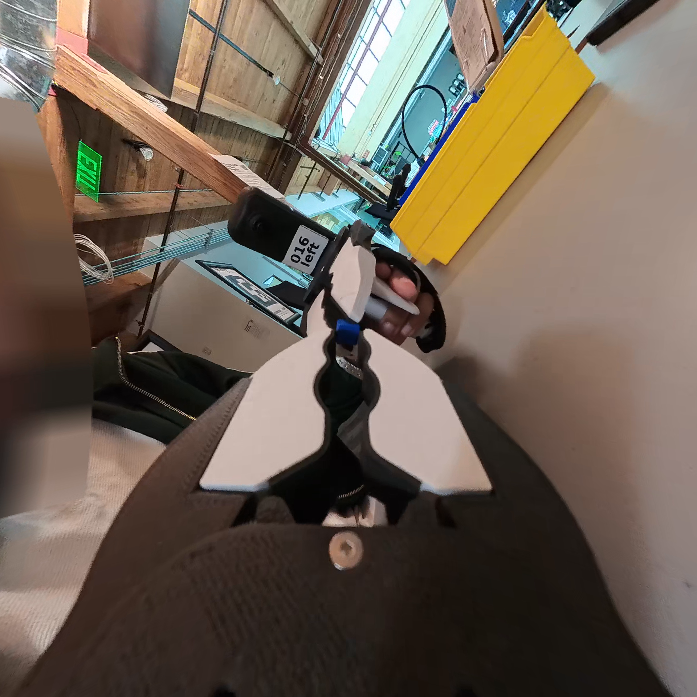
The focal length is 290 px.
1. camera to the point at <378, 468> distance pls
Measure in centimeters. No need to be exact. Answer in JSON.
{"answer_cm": 7}
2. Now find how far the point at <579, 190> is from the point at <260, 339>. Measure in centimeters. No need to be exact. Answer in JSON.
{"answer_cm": 460}
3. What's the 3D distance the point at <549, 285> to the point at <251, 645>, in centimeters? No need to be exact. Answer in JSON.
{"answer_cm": 24}
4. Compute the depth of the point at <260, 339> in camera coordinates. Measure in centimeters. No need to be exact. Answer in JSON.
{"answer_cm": 457}
